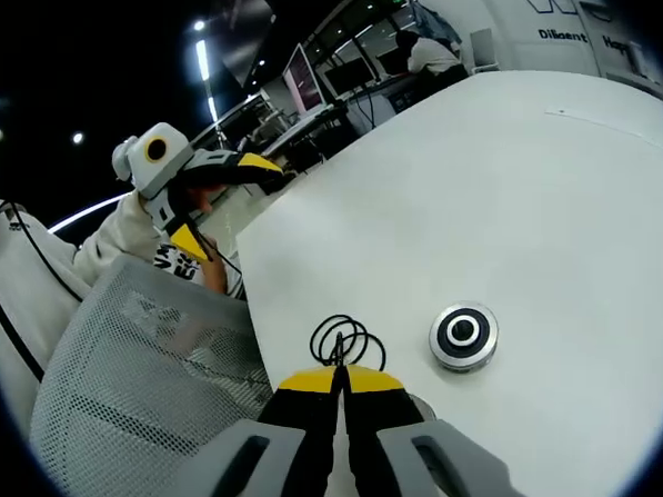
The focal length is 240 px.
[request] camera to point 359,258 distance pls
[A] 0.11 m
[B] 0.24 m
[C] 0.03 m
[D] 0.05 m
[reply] B
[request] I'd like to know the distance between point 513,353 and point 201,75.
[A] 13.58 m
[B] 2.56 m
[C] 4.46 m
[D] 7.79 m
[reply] C
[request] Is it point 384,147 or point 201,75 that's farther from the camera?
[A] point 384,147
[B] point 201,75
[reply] B
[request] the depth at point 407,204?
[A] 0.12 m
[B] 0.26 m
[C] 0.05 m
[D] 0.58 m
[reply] B
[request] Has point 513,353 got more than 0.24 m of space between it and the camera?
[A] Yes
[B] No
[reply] B
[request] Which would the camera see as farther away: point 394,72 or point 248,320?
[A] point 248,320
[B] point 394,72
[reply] B
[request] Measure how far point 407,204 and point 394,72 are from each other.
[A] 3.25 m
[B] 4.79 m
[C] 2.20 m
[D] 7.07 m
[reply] A
